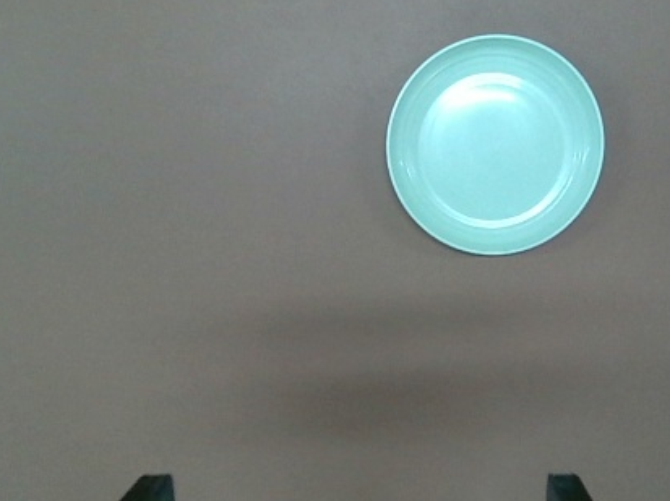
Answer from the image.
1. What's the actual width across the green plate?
0.196 metres
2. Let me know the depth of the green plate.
0.583 metres
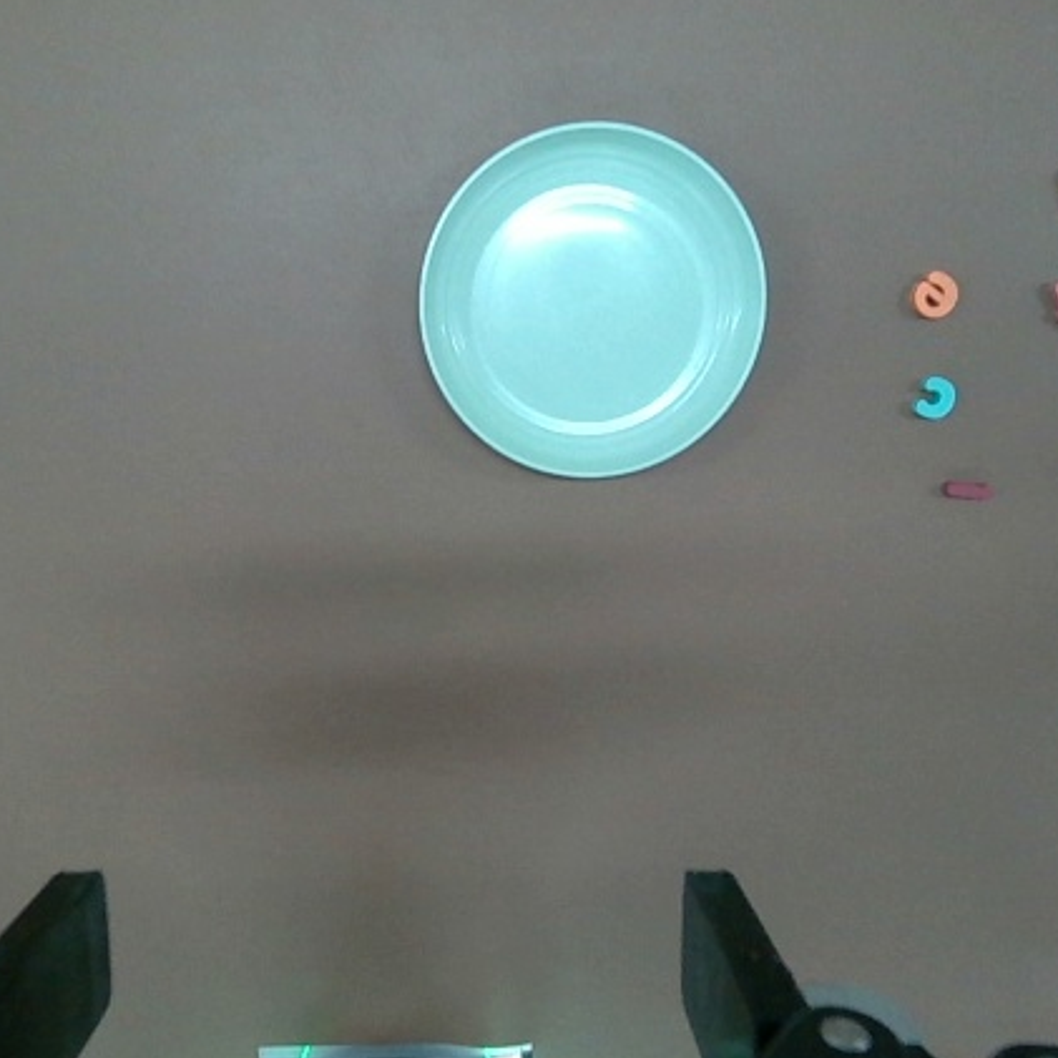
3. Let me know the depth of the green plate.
0.565 metres
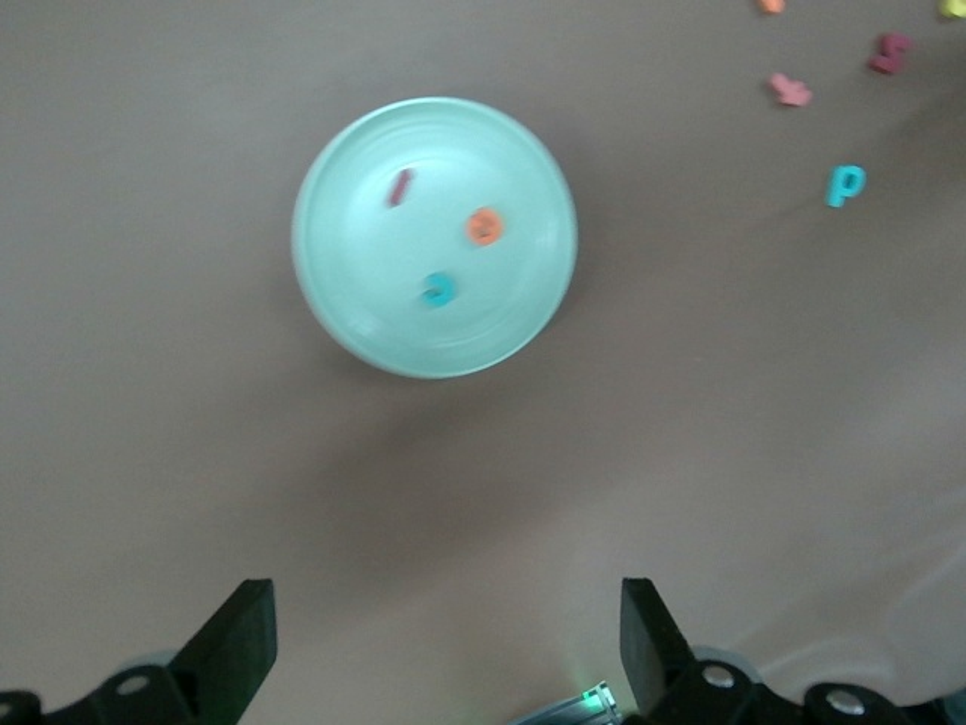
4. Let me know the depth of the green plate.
0.447 metres
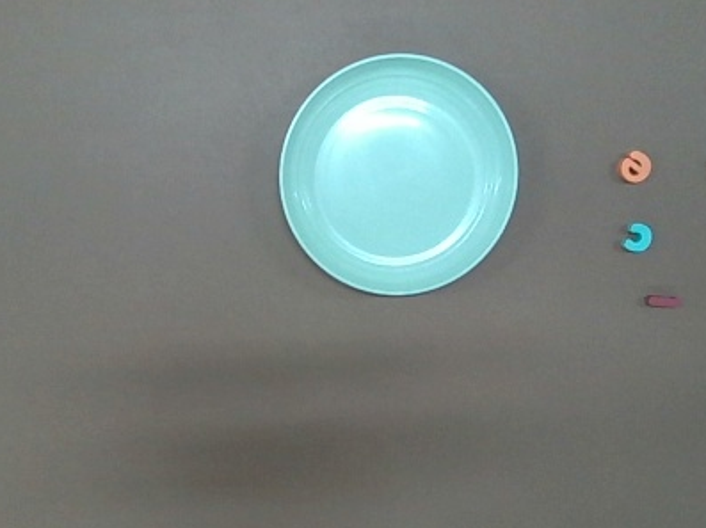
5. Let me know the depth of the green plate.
0.584 metres
